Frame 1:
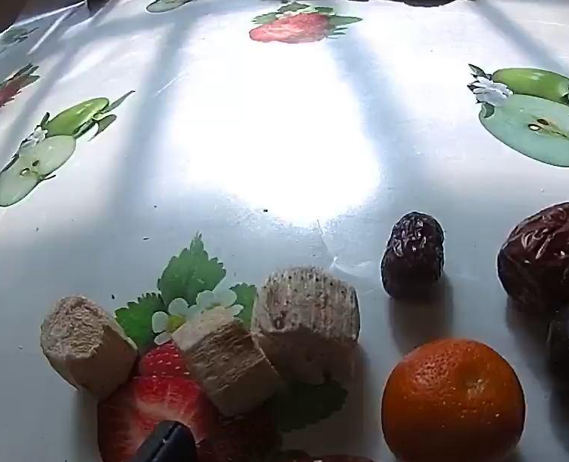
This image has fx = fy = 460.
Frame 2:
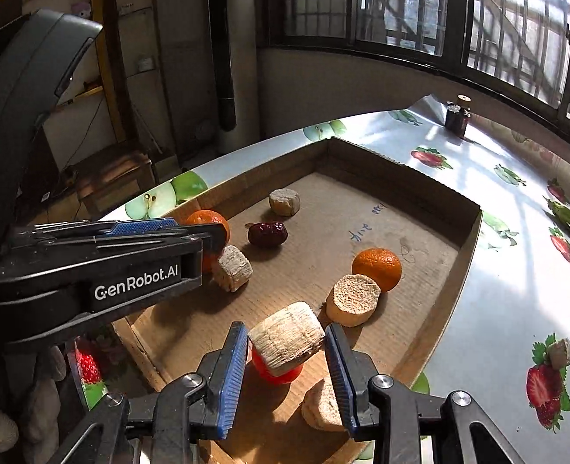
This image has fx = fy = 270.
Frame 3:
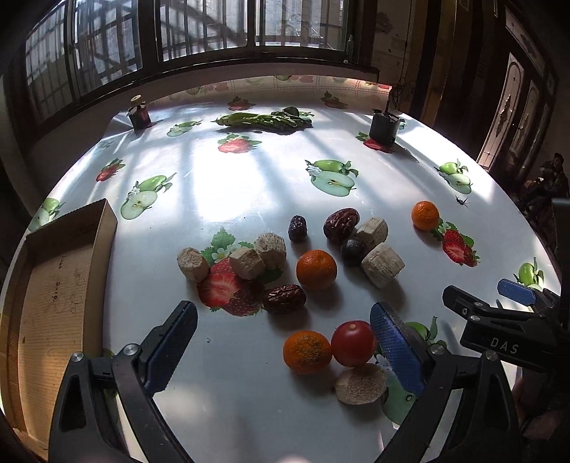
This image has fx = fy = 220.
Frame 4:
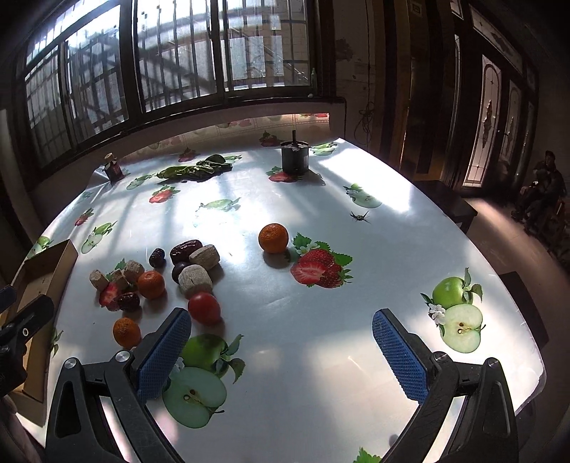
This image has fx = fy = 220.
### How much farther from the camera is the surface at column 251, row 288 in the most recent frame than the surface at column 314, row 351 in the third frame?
10.4 centimeters

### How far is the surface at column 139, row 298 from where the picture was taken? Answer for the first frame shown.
15.2 centimeters

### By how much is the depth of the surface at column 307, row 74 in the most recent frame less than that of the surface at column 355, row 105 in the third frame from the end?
29.3 centimeters

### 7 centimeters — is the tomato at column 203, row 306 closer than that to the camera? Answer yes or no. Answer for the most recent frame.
no

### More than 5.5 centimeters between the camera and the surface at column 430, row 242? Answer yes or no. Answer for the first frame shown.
yes

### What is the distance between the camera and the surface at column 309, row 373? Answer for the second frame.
14.2 centimeters

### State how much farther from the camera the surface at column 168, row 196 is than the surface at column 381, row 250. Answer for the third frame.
8.3 centimeters

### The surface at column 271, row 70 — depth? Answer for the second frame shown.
168.9 centimeters

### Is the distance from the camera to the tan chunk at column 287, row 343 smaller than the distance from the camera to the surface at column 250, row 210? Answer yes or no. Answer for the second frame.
yes

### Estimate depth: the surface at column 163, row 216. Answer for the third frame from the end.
20.4 centimeters

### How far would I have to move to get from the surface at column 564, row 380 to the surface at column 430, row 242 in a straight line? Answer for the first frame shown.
5.3 centimeters

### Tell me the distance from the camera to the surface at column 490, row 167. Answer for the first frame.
16.5 centimeters

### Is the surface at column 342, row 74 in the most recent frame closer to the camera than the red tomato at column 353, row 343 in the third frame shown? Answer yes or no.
no

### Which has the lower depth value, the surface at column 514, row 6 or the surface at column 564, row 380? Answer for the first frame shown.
the surface at column 564, row 380

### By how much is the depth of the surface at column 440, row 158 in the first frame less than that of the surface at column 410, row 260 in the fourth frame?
6.4 centimeters

